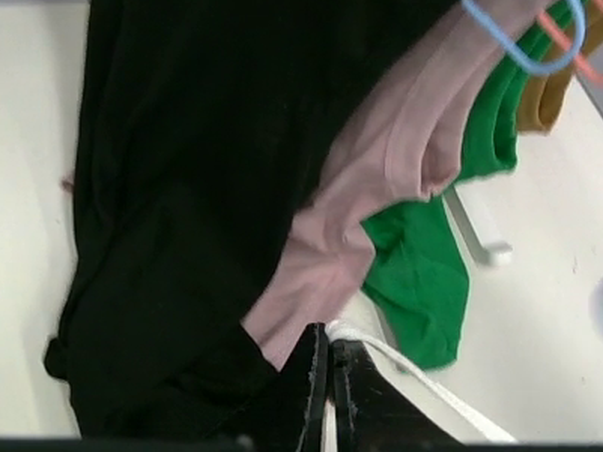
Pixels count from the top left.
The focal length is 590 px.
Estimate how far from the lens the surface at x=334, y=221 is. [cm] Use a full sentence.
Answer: The range from the camera to the surface at x=334, y=221 is 46.4 cm.
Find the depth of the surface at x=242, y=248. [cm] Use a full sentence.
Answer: The depth of the surface at x=242, y=248 is 44.1 cm.
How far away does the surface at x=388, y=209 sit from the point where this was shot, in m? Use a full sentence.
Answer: The range from the camera to the surface at x=388, y=209 is 0.497 m.
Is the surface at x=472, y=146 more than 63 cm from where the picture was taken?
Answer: Nope
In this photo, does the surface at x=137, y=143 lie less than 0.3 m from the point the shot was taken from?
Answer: Nope
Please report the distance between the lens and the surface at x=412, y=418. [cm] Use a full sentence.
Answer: The distance between the lens and the surface at x=412, y=418 is 8.6 cm.
